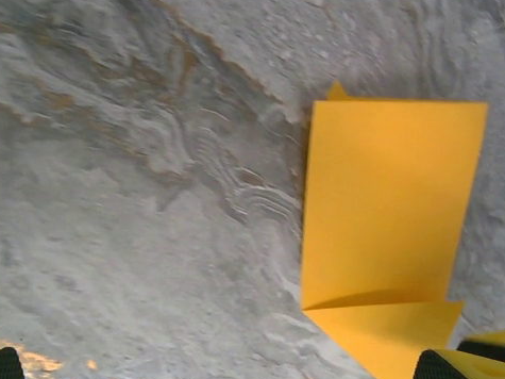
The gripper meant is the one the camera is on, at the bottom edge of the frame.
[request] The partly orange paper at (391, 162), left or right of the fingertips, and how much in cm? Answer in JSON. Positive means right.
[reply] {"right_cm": 8.8}
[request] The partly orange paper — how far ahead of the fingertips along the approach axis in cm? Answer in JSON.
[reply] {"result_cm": 13.3}
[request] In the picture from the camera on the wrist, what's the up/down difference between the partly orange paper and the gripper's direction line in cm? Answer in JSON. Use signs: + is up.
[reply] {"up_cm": 0.6}
